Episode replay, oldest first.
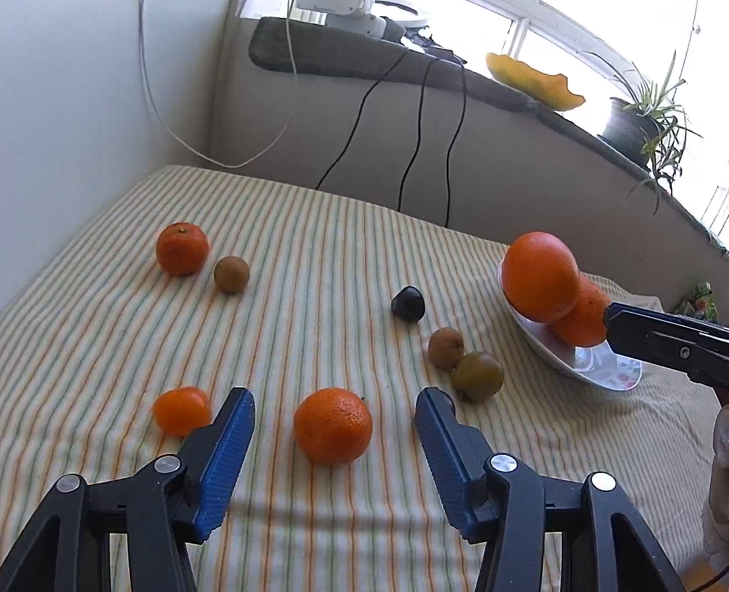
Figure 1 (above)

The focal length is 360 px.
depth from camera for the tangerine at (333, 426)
5.7 inches
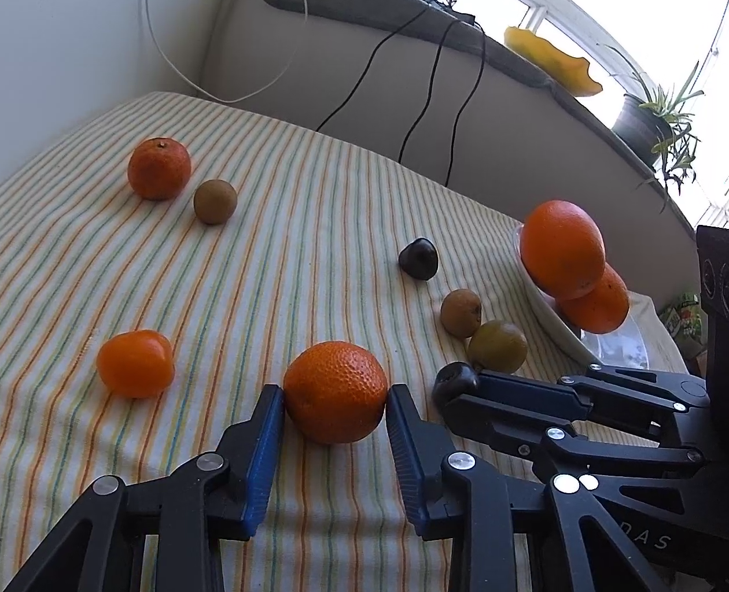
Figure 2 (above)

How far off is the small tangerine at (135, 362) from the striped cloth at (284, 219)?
5.4 inches
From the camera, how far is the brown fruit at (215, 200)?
6.8 inches
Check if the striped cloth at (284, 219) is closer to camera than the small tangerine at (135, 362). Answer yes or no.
No
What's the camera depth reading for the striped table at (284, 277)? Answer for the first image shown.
10.2 inches
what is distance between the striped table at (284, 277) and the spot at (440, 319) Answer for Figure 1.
4.9 inches
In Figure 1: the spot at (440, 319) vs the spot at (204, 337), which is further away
The spot at (440, 319)
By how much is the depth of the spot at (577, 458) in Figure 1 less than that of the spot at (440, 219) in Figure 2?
4.0 inches
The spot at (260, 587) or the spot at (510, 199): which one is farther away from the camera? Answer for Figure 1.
The spot at (510, 199)
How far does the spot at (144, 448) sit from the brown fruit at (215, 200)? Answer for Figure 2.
5.1 inches
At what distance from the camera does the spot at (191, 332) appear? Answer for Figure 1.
7.6 inches
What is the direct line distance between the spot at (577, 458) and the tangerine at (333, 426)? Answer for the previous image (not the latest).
7.2 inches
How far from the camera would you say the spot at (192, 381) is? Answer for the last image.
4.6 inches
